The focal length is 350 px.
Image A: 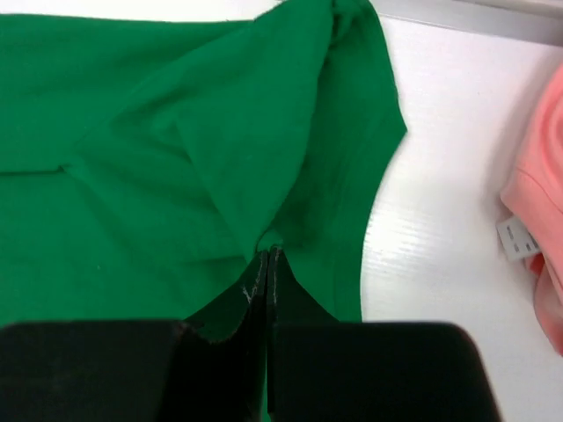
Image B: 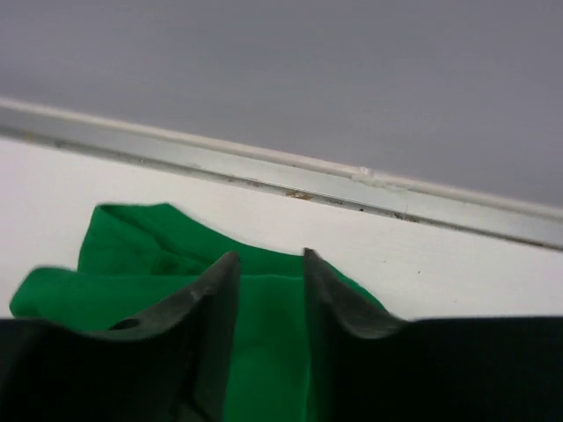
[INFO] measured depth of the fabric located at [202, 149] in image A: 223 millimetres.
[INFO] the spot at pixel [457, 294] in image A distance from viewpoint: 222 millimetres.
